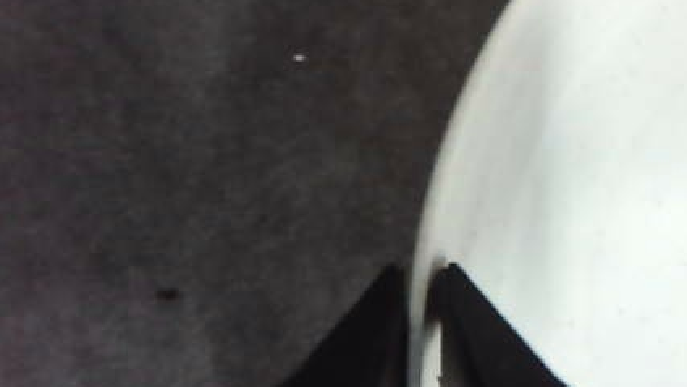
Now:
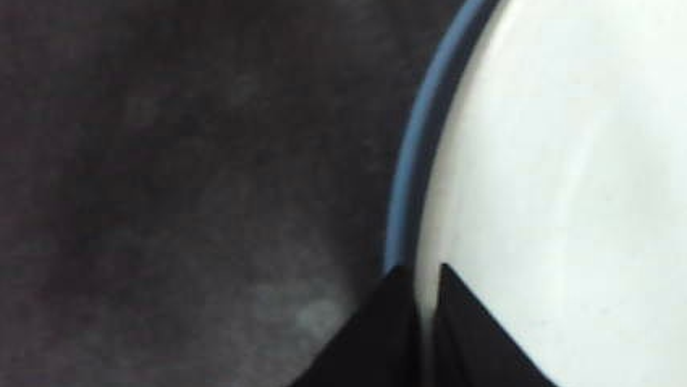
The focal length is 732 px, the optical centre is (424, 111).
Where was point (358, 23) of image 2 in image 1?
out of view
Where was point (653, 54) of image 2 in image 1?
out of view
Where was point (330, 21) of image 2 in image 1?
out of view
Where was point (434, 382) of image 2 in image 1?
on the gripper
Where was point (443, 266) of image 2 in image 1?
on the gripper
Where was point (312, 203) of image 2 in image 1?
out of view
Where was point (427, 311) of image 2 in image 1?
on the gripper
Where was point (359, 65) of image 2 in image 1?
out of view
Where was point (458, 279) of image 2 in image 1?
on the gripper
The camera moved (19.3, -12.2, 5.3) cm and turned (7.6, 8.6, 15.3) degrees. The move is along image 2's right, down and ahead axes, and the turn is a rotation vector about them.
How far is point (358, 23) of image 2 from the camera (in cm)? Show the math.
Same point in image 1: out of view, so can't triangulate
Depth ≈ 16.9 cm
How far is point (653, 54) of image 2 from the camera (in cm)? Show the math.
Same point in image 1: out of view, so can't triangulate
Depth ≈ 17.2 cm
